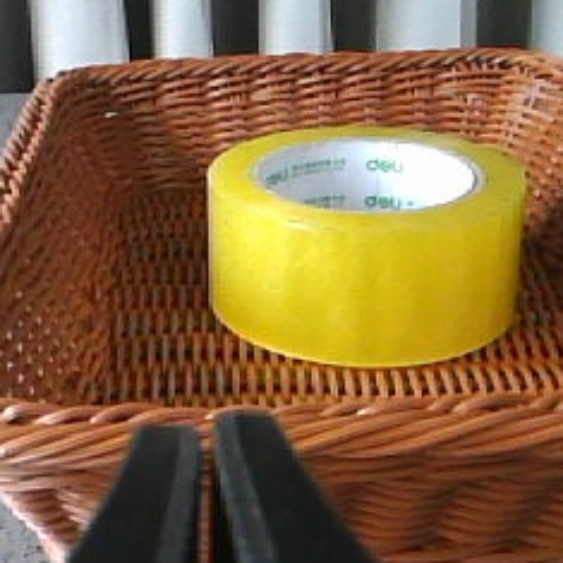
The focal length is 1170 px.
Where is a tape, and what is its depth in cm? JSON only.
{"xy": [362, 240], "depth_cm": 37.1}
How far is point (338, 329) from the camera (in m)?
0.389
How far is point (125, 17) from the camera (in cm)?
78.8
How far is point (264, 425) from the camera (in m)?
0.106
